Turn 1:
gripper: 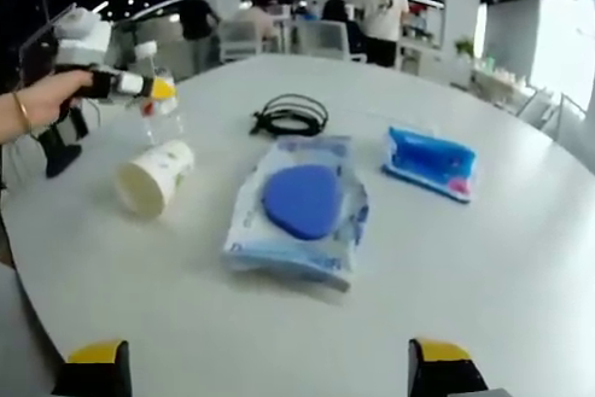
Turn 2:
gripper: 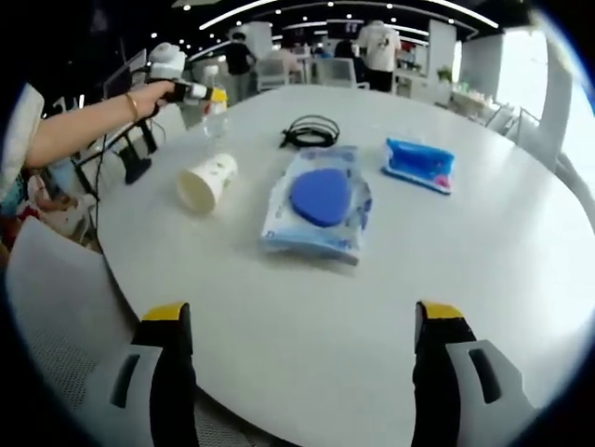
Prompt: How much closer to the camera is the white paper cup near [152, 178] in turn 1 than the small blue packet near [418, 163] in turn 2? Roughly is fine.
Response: 6 centimeters

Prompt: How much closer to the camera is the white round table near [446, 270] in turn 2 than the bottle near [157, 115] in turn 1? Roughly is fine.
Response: 15 centimeters

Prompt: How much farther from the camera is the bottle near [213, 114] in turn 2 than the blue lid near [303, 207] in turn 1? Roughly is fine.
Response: 11 centimeters

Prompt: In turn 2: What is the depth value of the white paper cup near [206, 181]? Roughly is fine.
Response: 22 centimeters

